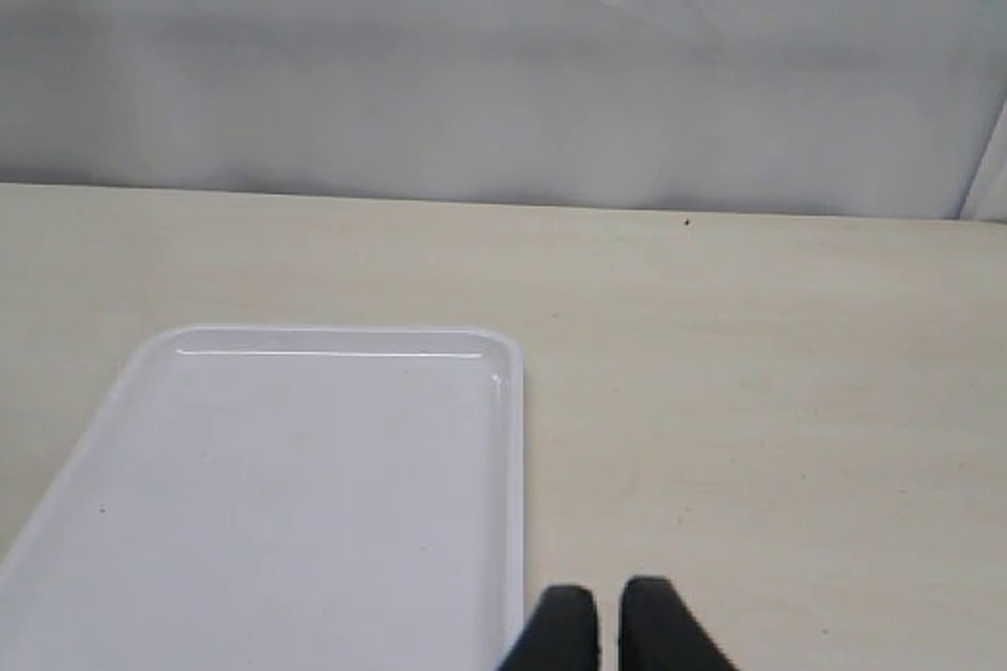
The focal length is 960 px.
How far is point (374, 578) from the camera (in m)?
0.372
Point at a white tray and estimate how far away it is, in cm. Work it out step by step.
Location: (271, 549)
Edge pixels: (22, 534), (521, 534)
Size in pixels = 521 - 22 = 499 px
True size ≈ 19.3 cm
Distance = focal length * true size / size in pixels = 960 * 19.3 / 499 = 37.1 cm
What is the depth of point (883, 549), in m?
0.401
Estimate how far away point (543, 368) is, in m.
0.506
